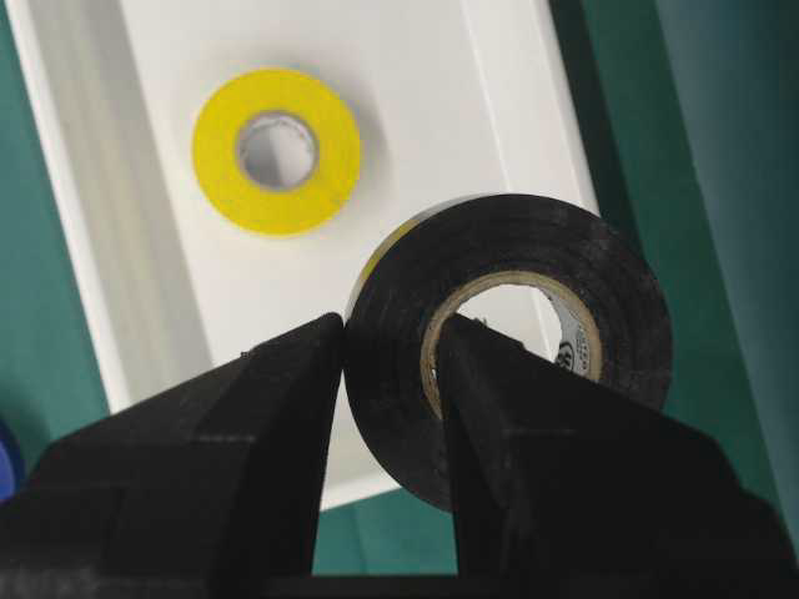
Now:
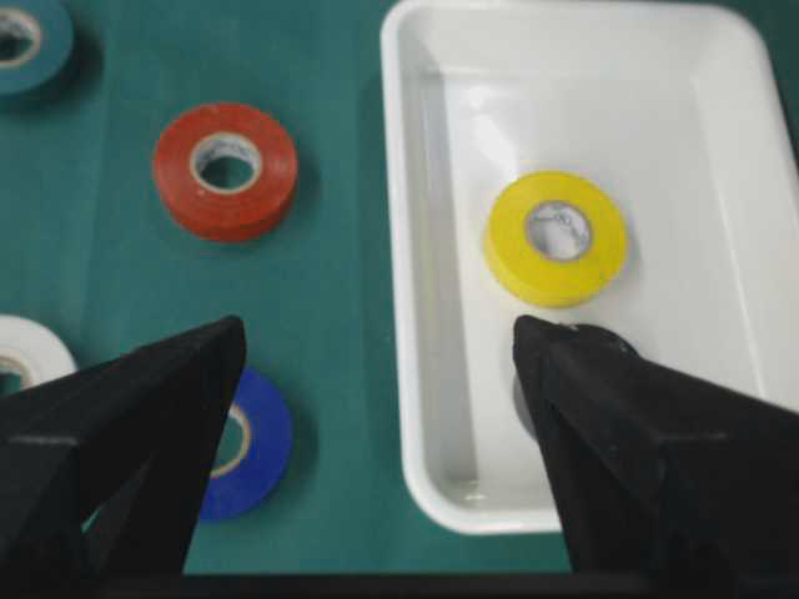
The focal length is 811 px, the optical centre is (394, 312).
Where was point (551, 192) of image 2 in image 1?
[263, 100]
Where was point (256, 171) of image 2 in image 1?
out of view
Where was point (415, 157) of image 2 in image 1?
[83, 88]
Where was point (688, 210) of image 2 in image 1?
[438, 75]
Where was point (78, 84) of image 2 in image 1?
out of view
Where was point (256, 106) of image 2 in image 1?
out of view
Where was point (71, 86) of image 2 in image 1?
out of view
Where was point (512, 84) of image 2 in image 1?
out of view
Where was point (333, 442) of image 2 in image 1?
hidden
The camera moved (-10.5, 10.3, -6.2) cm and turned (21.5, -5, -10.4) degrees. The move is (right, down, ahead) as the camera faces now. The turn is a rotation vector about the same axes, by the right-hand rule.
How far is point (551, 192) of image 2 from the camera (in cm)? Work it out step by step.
In image 1: (263, 100)
Lens distortion: small
With the camera's turn undone = (263, 100) rotated by (-21.5, 5, 10.4) degrees = (350, 395)
Parallax in y = 395 - 192 = 203 px
Pixels from centre = 395 - 312 = 83 px
Depth = (focal length * move down - pixels from centre * move ahead) / parallax = (811 * 10.3 - 83 * (-6.2)) / 203 = (8353.3 - (-514.6)) / 203 = 8867.9 / 203 = 43.7 cm
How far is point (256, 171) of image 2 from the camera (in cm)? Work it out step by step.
In image 1: out of view, so can't triangulate
Depth by eye: about 42.0 cm
